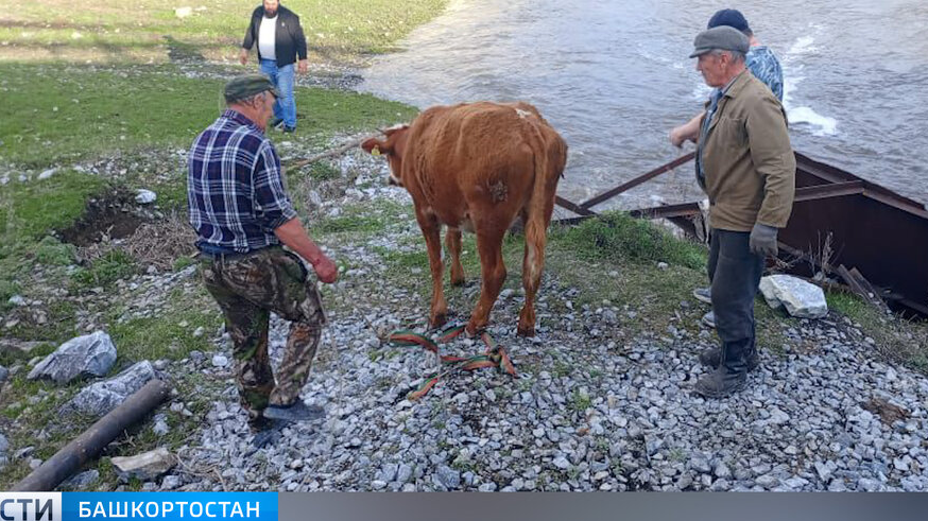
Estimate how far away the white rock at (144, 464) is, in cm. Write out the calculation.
Edges: (116, 472), (177, 459)
True span ≈ 32.5 cm
Span in the image = √((177 − 116)² + (472 − 459)²) = 62 px
Focal length ≈ 710 px
Depth = focal length × true span ÷ span in the image = 710 × 32.5 ÷ 62 = 372.2 cm
